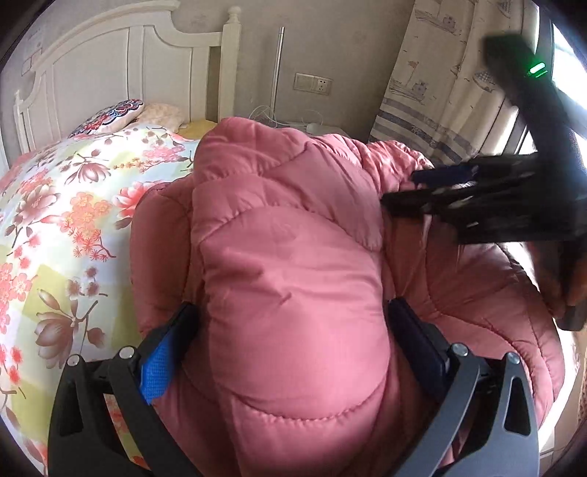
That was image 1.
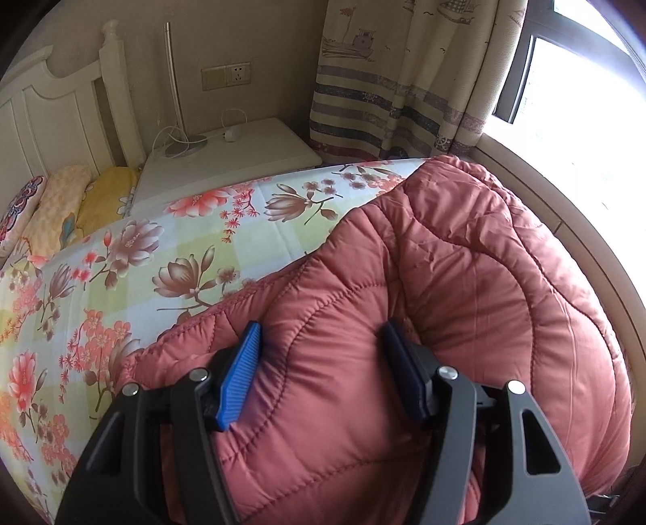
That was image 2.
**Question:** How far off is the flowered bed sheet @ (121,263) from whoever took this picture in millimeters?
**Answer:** 197

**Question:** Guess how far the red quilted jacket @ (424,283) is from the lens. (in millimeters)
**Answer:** 107

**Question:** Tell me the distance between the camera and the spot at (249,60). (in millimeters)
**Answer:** 595

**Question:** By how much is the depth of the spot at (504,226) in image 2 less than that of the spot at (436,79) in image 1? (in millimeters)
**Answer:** 406

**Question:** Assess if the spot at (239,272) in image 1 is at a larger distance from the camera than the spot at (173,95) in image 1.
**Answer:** No.

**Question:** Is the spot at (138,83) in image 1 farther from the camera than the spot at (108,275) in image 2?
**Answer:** Yes.

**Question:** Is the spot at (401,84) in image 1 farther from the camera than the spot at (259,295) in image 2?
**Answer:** Yes.

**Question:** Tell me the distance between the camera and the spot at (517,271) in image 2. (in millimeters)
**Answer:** 89

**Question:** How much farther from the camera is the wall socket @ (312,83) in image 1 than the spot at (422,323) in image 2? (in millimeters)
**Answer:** 702

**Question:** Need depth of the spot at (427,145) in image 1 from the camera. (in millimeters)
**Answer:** 610

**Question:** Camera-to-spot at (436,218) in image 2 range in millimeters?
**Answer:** 120

